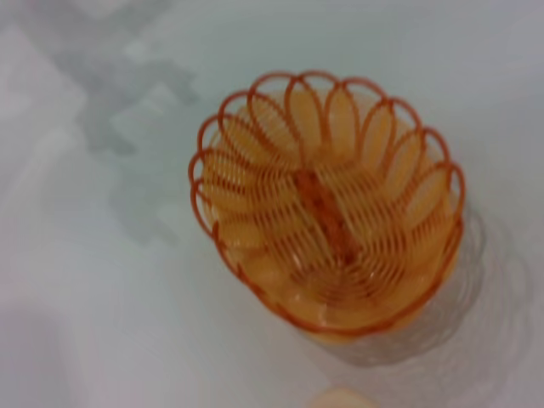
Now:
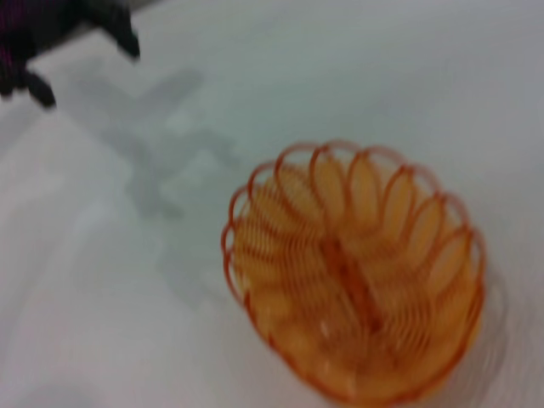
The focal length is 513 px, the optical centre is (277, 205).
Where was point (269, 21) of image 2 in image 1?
out of view
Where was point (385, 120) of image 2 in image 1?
[366, 51]
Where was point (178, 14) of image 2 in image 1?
out of view
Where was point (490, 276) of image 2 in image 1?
[467, 211]
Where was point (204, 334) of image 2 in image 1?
[172, 268]
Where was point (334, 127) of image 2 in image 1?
[312, 58]
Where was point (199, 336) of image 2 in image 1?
[167, 270]
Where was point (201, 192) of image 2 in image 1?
[170, 124]
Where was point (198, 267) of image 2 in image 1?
[166, 201]
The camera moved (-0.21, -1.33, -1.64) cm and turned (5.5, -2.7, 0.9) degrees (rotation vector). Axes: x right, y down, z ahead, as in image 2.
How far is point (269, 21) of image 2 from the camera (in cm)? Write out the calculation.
In image 1: out of view, so can't triangulate
Depth by eye ~ 63.8 cm
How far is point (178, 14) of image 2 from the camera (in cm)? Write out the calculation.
In image 1: out of view, so can't triangulate
Depth by eye ~ 71.0 cm
